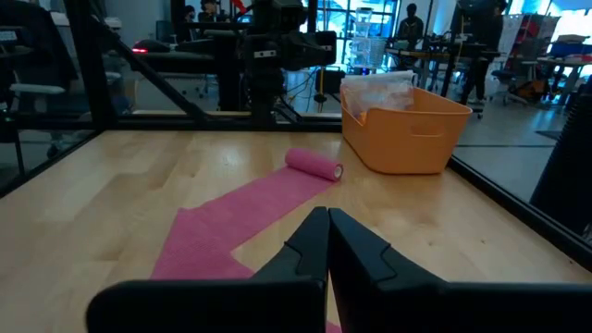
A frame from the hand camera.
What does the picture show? It shows a robot gripper's view of a wooden tabletop with a partly unrolled length of pink material and an orange bin.
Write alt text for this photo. A partly unrolled pink roll lies on a wooden table near an orange bin, with dark gripper fingers in the foreground.
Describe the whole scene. A light wooden table with a dark frame holds a partly unrolled strip of pink material and an orange bin with clear plastic in it. Dark gripper fingers reach in from the bottom edge. Behind the table is a busy workspace with people, desks, chairs, dark equipment and large windows.
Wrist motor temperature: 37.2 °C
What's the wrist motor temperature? The wrist motor temperature is 37.2 °C.
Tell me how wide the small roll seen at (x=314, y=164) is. 3.8 cm
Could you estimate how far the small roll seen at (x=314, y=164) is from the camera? 50.7 cm
